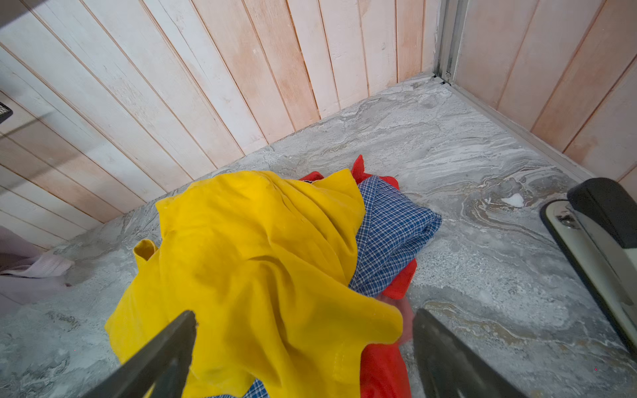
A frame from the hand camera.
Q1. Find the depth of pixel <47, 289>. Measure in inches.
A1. I'd estimate 19.2 inches.

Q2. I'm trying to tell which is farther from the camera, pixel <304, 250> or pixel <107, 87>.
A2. Pixel <107, 87>, I'd say.

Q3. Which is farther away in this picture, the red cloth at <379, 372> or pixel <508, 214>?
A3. Pixel <508, 214> lies farther out.

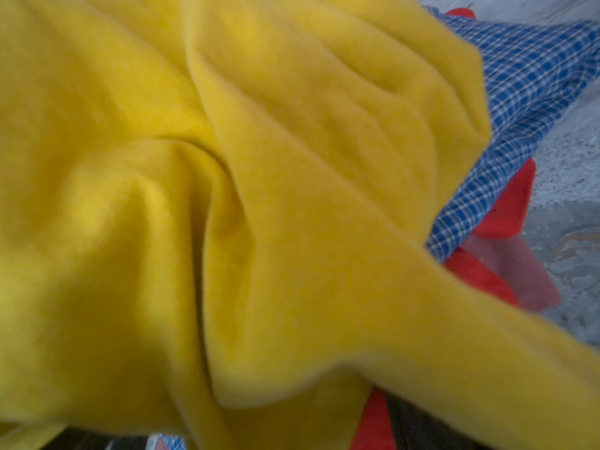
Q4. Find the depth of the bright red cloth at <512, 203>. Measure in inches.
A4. I'd estimate 5.4 inches.

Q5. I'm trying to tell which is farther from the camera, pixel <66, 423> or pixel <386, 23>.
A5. Pixel <386, 23>, I'd say.

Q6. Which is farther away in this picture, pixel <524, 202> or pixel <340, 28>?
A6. Pixel <524, 202> lies farther out.

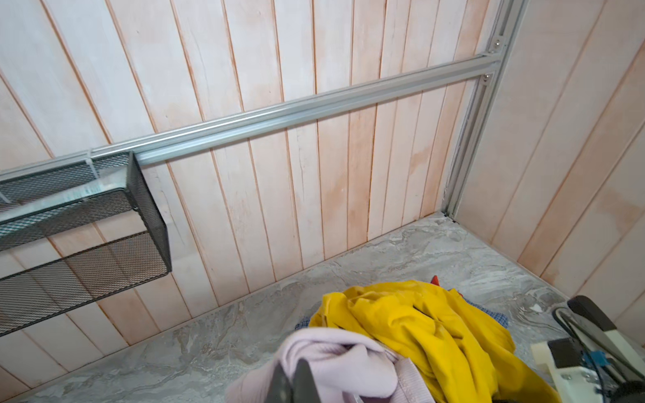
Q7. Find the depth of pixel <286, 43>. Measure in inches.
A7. I'd estimate 17.8 inches.

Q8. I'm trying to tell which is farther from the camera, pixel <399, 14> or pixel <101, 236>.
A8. Pixel <399, 14>, I'd say.

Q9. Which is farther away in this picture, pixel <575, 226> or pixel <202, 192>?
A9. Pixel <575, 226> lies farther out.

